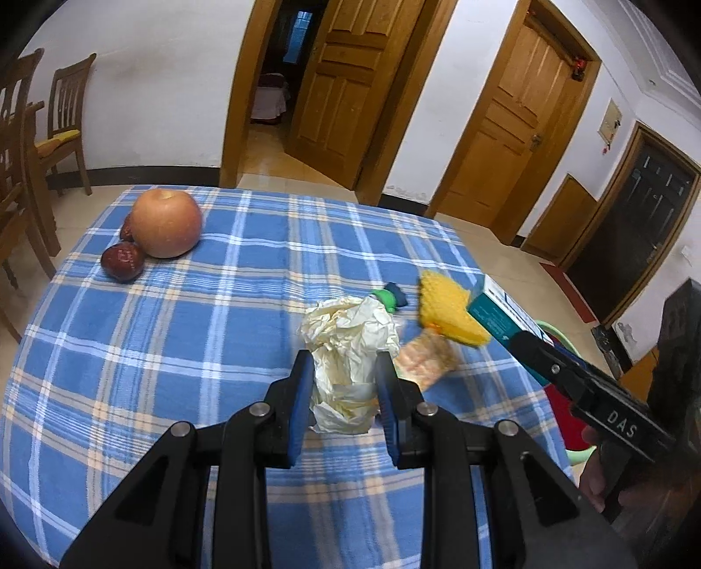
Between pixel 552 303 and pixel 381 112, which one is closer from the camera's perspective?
pixel 381 112

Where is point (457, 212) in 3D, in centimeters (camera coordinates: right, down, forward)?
(89.6, -62.9, 201.0)

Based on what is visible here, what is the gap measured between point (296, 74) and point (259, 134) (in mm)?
1421

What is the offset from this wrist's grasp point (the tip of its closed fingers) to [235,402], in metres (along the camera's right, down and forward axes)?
(-0.075, 0.040, 0.027)

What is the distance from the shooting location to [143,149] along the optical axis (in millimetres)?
1063

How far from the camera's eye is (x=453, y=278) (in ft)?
1.078

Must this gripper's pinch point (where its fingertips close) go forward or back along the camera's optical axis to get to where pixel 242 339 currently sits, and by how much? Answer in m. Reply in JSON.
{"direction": "forward", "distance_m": 0.061}

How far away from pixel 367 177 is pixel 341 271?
148.7 cm

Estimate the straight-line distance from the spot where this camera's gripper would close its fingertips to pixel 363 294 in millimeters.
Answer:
136

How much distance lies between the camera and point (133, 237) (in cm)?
19.0

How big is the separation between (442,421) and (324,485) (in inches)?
4.52

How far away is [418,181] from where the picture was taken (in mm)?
1566

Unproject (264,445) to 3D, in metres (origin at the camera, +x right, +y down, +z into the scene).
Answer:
(-0.023, 0.043, 0.063)

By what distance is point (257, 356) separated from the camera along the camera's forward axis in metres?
0.187

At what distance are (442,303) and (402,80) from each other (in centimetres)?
148.3

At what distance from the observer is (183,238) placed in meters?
0.211

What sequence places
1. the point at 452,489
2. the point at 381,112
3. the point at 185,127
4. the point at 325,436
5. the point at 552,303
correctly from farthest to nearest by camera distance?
the point at 552,303 > the point at 381,112 > the point at 185,127 > the point at 325,436 > the point at 452,489

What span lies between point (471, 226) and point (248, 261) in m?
2.159

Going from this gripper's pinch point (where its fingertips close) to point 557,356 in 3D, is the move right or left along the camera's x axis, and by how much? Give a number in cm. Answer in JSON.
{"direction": "right", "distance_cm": 12.2}

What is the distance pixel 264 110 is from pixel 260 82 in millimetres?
501

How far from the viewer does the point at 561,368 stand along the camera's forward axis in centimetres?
11.1

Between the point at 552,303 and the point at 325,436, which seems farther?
the point at 552,303

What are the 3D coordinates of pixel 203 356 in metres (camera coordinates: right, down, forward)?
(-0.105, 0.048, 0.172)

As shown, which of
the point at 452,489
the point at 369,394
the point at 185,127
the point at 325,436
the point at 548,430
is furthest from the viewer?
the point at 185,127

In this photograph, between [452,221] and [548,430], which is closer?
[548,430]

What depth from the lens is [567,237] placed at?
2067 millimetres

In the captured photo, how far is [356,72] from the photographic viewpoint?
1344mm
